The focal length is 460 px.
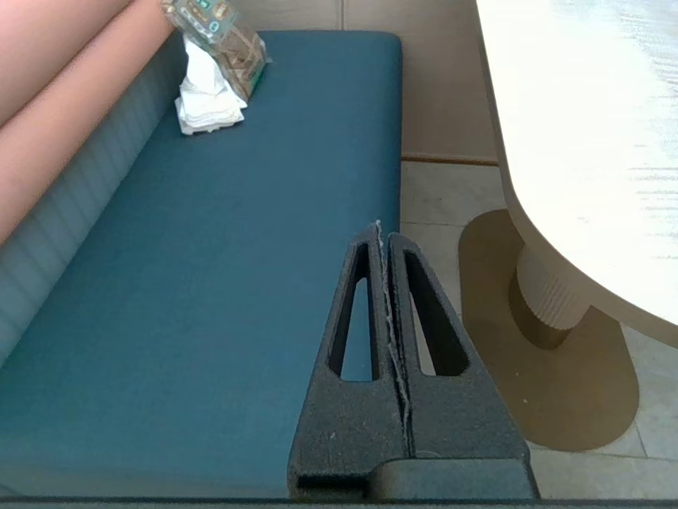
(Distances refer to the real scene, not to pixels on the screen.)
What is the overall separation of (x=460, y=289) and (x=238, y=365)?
0.86 metres

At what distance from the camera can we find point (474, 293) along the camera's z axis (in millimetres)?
1283

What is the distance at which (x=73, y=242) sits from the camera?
2.619ft

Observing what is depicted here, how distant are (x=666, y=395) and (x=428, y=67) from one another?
1130 mm

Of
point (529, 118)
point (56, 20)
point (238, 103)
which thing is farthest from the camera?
point (238, 103)

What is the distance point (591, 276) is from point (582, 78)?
29.8 cm

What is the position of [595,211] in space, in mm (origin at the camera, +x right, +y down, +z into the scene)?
(206, -35, 367)

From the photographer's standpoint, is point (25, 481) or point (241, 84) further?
point (241, 84)

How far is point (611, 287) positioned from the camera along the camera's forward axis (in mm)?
315

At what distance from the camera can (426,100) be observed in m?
1.57

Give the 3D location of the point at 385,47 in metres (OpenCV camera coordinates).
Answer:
(0.133, -0.573, 1.284)

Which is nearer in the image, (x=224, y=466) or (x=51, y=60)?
(x=224, y=466)

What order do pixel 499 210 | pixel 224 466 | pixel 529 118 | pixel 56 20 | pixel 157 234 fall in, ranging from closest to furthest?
pixel 529 118, pixel 224 466, pixel 56 20, pixel 157 234, pixel 499 210

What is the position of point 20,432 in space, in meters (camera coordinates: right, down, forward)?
(-0.411, 0.229, 0.587)

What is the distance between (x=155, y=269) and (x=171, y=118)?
1.515 feet

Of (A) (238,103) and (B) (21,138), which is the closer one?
(B) (21,138)

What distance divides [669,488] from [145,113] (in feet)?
4.48

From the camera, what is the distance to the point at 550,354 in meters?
1.15

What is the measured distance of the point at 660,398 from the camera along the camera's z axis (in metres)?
1.08

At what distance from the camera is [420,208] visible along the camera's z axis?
1610 mm

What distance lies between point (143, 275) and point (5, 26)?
374 mm

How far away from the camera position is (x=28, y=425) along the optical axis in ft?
1.94

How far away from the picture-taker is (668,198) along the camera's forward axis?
0.38 m
